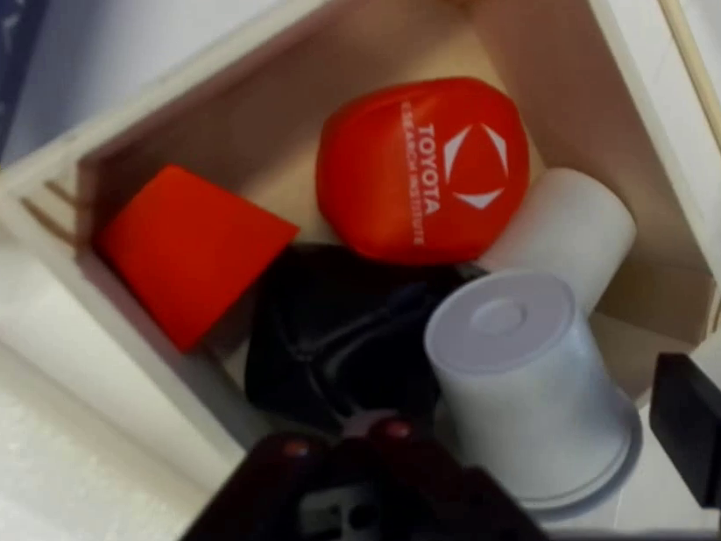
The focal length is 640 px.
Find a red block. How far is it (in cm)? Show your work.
Position in the image: (194, 255)
Edges: (137, 193), (243, 293)
Span in the image = sqrt((243 - 137)^2 + (293 - 193)^2) = 146 px
Real span ≈ 3.2 cm
Distance = focal length * real span / span in the image = 640 * 3.2 / 146 = 14.0 cm
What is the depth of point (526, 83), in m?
0.19
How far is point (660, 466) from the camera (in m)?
0.26
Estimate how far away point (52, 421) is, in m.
0.17
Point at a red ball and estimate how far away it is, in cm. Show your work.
Position in the image: (427, 171)
Edges: (316, 177), (529, 167)
Span in the image = sqrt((529 - 316)^2 + (177 - 167)^2) = 213 px
Real span ≈ 5.8 cm
Distance = focal length * real span / span in the image = 640 * 5.8 / 213 = 17.4 cm
